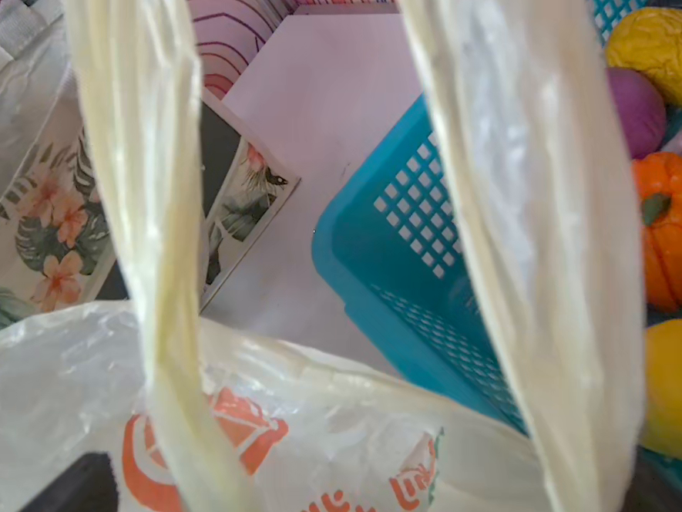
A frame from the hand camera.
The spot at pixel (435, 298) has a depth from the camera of 35.5 centimetres.
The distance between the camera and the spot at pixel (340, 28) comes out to 64.2 centimetres.
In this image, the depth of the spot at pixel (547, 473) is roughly 9.1 centimetres.
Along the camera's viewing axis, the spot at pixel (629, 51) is 32.2 centimetres out.
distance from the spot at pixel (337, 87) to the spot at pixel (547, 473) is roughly 53.6 centimetres
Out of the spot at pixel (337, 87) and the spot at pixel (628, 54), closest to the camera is the spot at pixel (628, 54).
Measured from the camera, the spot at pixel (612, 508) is 8.8 centimetres away.
